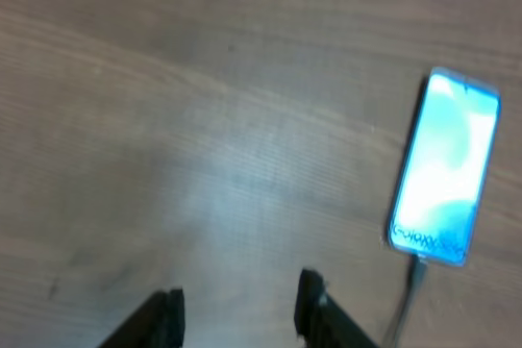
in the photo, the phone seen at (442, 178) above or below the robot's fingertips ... above
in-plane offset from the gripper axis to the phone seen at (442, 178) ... right 0.186 m and down 0.049 m
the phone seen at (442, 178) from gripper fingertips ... 0.274 m
